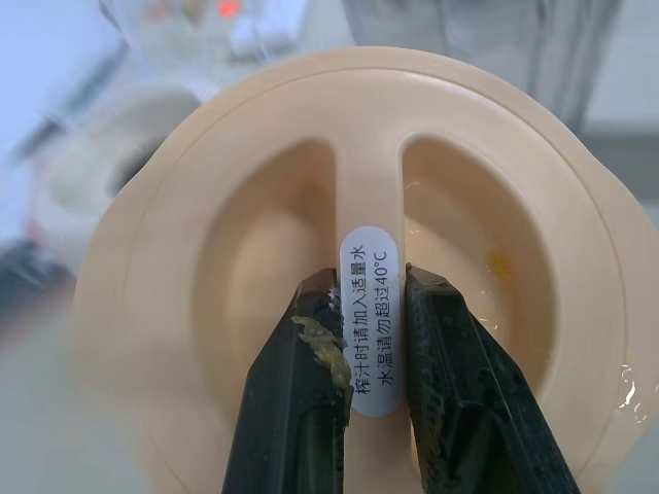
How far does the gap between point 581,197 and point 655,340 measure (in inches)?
1.49

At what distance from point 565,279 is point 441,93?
0.058 meters

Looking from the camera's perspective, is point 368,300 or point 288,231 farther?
point 288,231

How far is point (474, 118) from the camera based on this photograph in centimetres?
10.9

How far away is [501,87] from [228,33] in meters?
0.522

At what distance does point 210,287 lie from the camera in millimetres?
105

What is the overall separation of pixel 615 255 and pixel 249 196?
93 millimetres

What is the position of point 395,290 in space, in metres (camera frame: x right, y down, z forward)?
(0.015, 0.009, 0.088)

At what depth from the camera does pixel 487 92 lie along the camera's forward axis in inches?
4.37

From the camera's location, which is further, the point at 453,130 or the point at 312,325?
the point at 453,130

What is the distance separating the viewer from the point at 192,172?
10.6cm

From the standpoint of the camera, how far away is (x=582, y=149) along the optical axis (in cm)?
10.6

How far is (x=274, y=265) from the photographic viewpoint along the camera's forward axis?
11.2cm

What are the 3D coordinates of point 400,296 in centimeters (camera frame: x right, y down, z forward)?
(1.5, 1.1, 8.7)

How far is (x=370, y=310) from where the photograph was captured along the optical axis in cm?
8.7

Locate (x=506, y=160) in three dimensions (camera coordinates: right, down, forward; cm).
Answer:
(4.7, -2.3, 10.6)

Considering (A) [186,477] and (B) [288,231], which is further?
(B) [288,231]

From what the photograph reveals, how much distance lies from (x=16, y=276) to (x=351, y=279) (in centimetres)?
35.7

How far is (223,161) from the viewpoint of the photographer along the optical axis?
106mm

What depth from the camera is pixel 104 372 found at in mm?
95

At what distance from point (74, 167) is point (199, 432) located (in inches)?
6.33
